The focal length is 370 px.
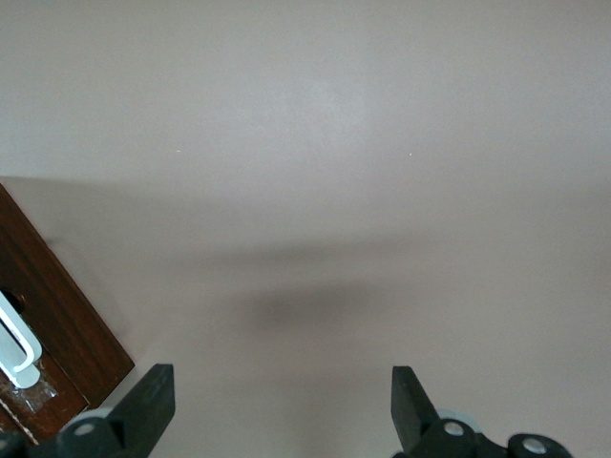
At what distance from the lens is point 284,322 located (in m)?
0.575

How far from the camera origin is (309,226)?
21.37 inches

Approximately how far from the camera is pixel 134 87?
0.504 meters

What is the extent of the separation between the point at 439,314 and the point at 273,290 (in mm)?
258

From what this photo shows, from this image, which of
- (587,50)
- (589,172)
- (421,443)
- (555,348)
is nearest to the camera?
(421,443)

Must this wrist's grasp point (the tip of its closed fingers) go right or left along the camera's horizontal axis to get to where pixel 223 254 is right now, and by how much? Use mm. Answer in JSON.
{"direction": "left", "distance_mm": 114}

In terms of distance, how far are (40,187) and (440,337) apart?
2.100ft

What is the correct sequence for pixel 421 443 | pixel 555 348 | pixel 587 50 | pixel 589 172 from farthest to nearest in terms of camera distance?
1. pixel 555 348
2. pixel 589 172
3. pixel 587 50
4. pixel 421 443

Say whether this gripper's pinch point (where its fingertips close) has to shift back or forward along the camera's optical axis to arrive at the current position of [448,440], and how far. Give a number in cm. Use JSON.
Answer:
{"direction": "back", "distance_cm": 6.5}

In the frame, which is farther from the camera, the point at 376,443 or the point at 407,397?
the point at 376,443

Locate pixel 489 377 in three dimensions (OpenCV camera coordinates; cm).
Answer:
(29.1, 23.0, 59.1)

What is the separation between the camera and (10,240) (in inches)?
19.56

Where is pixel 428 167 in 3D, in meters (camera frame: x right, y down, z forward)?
(0.170, -0.095, 0.524)

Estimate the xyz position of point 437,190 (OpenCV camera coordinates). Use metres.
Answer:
(0.186, -0.063, 0.530)

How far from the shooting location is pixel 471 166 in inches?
20.59

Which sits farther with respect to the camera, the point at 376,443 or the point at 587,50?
the point at 376,443

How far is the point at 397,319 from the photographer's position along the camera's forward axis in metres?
0.572

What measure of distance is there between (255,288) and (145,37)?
37.8 centimetres

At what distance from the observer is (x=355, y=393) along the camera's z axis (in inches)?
23.60

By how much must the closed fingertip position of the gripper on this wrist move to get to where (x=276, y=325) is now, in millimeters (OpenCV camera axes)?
(-37, 90, 413)

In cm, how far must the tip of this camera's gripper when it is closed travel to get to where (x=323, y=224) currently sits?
38.6

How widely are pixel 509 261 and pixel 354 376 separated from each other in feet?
0.973

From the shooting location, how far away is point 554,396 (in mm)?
597

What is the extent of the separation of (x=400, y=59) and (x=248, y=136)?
0.755 ft

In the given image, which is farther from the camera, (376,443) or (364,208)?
(376,443)

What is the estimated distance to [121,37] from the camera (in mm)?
491

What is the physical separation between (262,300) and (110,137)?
0.319 m
